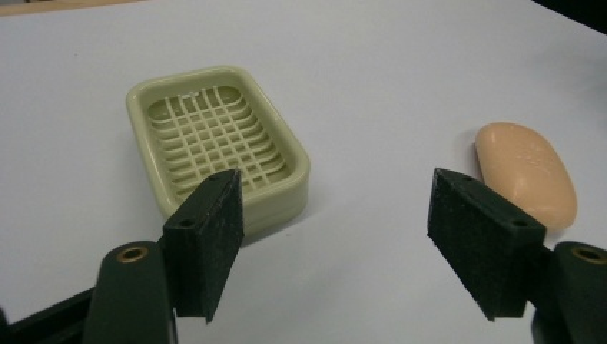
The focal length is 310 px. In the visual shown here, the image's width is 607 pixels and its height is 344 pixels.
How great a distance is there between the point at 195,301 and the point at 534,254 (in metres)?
0.076

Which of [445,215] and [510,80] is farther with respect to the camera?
[510,80]

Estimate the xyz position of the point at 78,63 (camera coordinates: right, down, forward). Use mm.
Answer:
(-195, -94, 267)

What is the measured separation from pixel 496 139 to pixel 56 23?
1.343 feet

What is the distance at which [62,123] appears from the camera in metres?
0.221

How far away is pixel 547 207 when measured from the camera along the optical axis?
187 millimetres

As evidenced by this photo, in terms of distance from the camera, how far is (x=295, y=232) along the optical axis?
18.5 centimetres

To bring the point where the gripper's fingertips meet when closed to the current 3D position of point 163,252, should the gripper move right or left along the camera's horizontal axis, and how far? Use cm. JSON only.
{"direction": "left", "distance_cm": 4.1}

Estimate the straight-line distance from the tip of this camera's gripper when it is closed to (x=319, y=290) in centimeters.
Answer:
7.5

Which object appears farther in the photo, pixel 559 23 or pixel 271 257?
pixel 559 23

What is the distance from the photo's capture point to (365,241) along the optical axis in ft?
0.608

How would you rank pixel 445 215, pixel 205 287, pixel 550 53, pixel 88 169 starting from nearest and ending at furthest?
pixel 205 287, pixel 445 215, pixel 88 169, pixel 550 53

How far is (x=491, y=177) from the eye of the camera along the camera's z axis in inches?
8.11

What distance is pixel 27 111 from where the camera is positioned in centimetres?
22.6

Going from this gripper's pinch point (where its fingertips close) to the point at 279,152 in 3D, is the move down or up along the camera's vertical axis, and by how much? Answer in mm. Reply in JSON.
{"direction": "up", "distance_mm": 20}

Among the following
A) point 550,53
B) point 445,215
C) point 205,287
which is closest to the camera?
point 205,287

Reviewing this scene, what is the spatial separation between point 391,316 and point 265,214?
85 mm

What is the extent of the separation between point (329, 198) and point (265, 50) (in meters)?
0.181

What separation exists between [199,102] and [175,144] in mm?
47

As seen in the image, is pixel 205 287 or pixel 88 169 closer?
pixel 205 287

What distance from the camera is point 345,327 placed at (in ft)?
0.506

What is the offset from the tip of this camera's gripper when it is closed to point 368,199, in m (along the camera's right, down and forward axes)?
(0.033, 0.011, 0.091)

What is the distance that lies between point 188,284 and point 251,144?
0.473 ft

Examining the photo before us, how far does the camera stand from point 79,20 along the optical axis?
0.311 meters

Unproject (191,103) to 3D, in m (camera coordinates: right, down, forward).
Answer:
(-0.082, -0.050, 0.227)

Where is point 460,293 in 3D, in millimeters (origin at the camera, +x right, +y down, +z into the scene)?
(86, 67, 171)

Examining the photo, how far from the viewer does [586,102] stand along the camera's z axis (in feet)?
1.000
